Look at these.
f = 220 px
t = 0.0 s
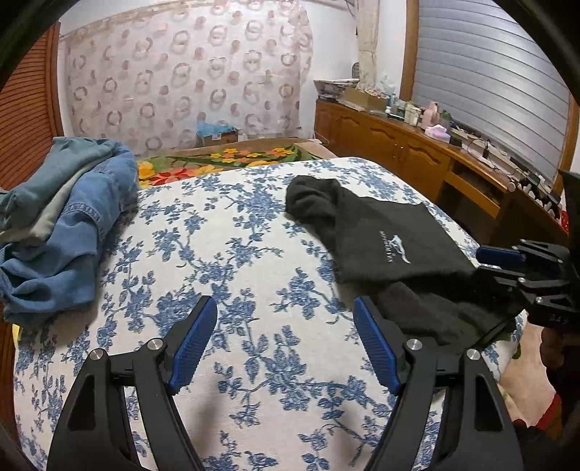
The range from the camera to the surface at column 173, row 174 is 0.982 m.
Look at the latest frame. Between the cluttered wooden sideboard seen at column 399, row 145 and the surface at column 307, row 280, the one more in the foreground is the surface at column 307, row 280.
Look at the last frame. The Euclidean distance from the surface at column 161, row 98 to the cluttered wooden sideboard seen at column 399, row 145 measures 1.884 m.
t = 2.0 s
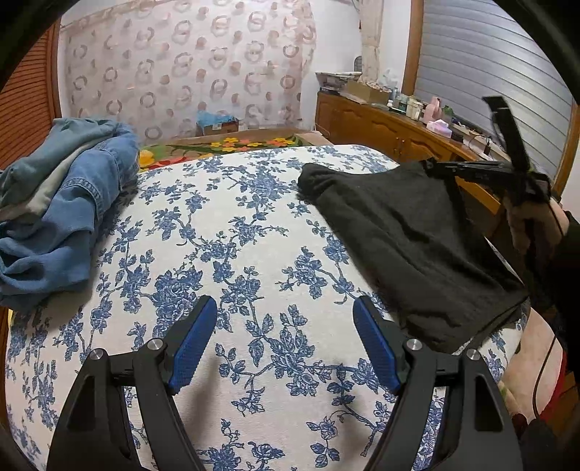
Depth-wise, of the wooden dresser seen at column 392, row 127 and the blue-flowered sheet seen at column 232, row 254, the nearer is the blue-flowered sheet.
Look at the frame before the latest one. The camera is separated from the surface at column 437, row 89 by 1.126 m.
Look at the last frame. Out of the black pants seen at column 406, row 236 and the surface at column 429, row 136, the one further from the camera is the surface at column 429, row 136.
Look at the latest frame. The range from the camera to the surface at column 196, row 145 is 1.109 m.
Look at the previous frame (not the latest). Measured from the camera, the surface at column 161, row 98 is 1.371 m away.
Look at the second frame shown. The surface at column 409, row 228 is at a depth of 0.215 m.
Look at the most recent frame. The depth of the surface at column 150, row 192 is 0.261 m.
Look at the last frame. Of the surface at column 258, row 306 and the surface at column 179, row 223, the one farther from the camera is the surface at column 179, row 223.
